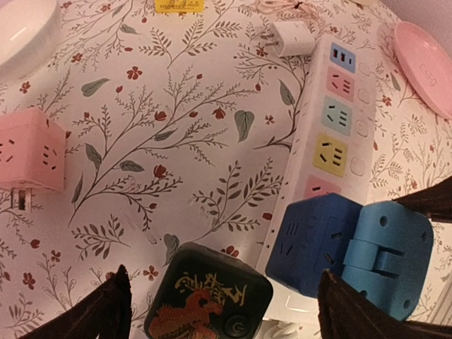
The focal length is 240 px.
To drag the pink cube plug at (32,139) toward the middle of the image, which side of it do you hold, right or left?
right
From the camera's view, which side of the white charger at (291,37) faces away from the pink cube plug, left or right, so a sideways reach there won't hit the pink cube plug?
right
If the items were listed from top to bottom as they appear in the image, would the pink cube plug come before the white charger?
no
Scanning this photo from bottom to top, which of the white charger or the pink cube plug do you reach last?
the white charger
